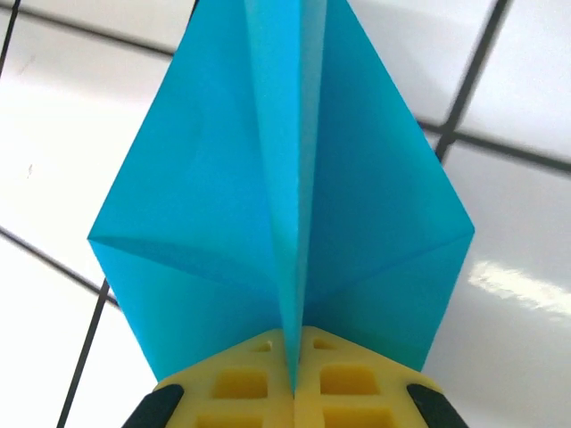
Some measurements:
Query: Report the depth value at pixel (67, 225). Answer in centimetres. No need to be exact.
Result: Approx. 15 cm.
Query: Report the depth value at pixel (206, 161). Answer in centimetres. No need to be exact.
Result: Approx. 8 cm.
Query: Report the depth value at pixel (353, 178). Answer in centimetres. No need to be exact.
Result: Approx. 8 cm.
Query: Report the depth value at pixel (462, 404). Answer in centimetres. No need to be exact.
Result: Approx. 10 cm.
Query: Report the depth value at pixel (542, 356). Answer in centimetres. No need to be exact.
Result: Approx. 9 cm.
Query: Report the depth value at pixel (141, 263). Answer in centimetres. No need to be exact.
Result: Approx. 8 cm.
